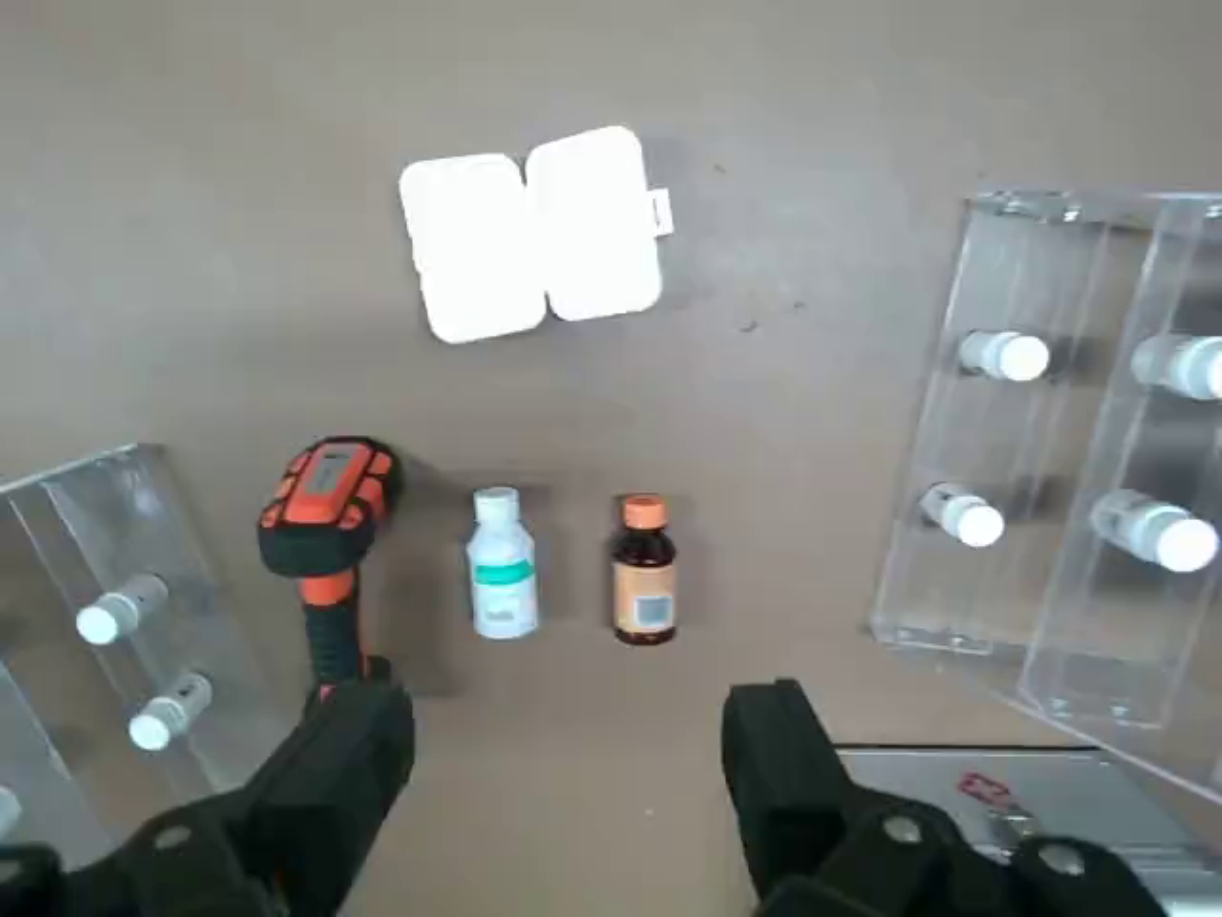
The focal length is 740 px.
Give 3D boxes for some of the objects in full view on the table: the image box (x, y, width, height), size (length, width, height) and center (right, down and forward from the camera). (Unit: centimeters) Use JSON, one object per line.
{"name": "orange black barcode scanner", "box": [258, 436, 145, 263], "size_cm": [14.7, 6.0, 10.4], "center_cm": [-17.3, 6.6, 48.6]}
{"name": "white plastic bottle", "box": [468, 487, 70, 153], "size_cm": [10.1, 4.4, 4.4], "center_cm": [-7.3, 6.8, 51.5]}
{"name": "brown glass bottle", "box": [611, 495, 67, 151], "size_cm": [9.8, 4.2, 4.2], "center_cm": [2.3, 7.3, 51.5]}

